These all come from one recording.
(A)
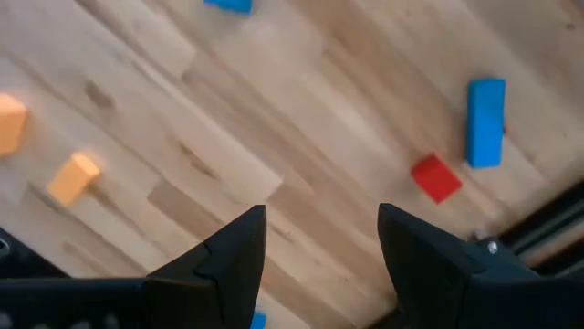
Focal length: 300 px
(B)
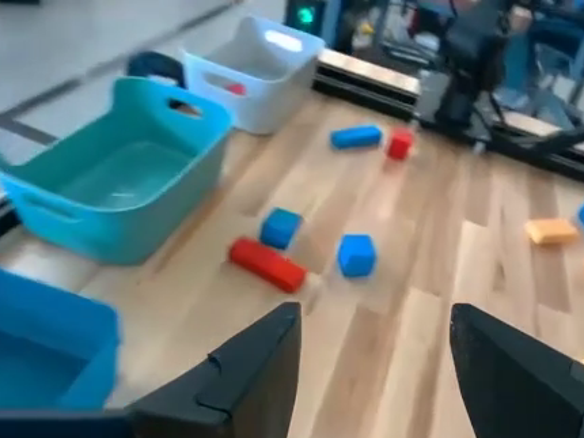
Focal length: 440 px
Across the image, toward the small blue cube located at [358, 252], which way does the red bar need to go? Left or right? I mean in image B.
right
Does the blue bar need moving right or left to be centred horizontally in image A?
left
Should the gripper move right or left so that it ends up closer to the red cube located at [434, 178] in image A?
right
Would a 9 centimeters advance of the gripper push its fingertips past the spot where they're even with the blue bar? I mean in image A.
no
